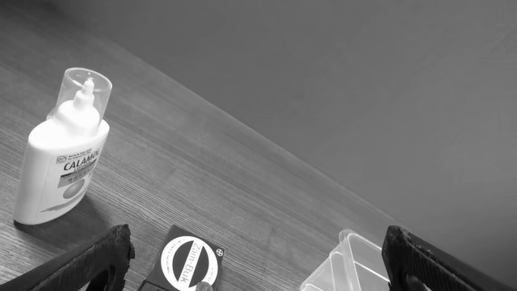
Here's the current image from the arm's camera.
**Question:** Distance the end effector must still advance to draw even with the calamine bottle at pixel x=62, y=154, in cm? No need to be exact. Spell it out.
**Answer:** nine centimetres

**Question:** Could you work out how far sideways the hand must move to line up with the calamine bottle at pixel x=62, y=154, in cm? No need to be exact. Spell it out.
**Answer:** fourteen centimetres left

